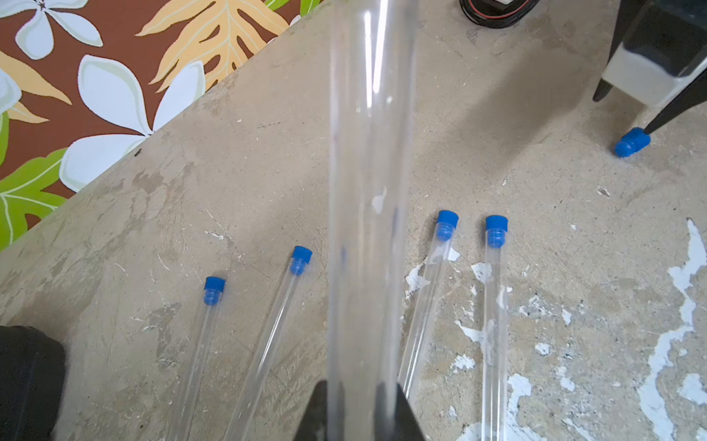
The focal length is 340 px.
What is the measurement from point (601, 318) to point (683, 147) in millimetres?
153

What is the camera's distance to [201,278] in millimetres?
321

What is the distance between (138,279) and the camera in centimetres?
34.0

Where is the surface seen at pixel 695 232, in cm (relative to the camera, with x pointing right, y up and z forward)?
(23.4, -0.7, 23.1)

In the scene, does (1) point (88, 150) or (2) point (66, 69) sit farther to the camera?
(1) point (88, 150)

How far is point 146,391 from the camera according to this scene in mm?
281

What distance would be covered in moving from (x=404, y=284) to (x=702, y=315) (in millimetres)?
184

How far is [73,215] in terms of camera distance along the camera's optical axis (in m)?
0.41

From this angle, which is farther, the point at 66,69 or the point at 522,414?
the point at 66,69

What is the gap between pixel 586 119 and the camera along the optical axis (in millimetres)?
294

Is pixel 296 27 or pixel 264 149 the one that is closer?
pixel 264 149

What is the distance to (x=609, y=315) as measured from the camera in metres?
0.22

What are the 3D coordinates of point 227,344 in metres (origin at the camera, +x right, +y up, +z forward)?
(-0.103, -0.094, 0.282)

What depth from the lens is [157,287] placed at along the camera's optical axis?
32.9cm

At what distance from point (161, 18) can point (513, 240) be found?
459 mm

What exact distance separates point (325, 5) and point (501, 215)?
0.41m

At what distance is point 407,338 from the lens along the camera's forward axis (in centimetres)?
24.8

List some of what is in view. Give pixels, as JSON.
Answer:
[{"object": "unplugged test tube", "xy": [368, 173]}]
